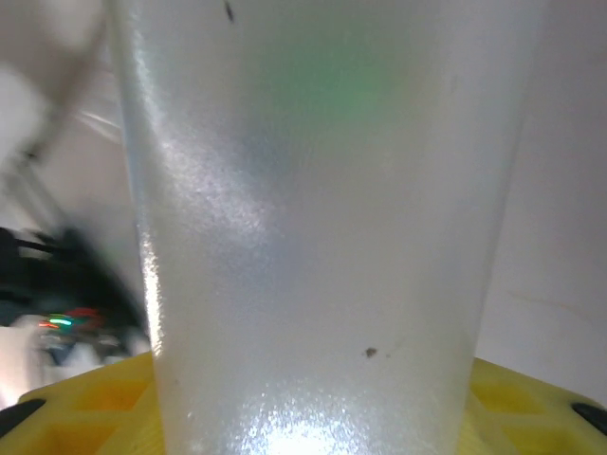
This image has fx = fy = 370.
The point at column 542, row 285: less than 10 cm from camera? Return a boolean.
false
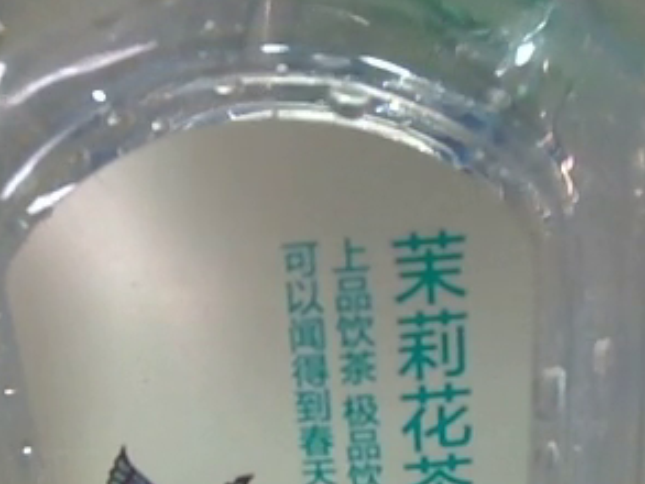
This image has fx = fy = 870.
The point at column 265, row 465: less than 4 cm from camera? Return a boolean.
false
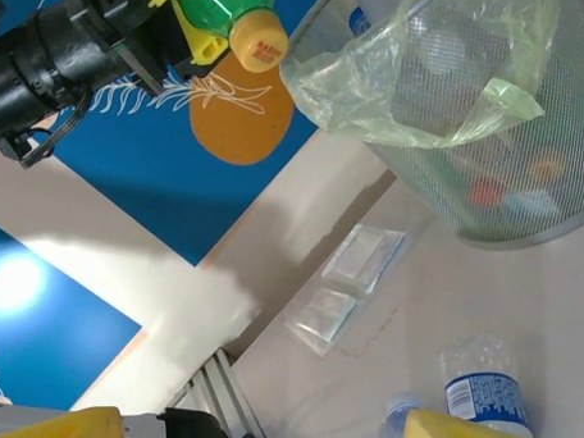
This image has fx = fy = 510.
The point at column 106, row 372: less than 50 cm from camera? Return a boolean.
false
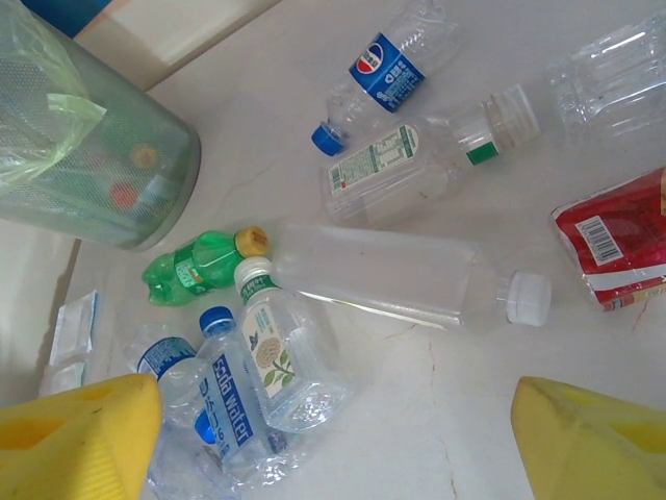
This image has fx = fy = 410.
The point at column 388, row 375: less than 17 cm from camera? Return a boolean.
false
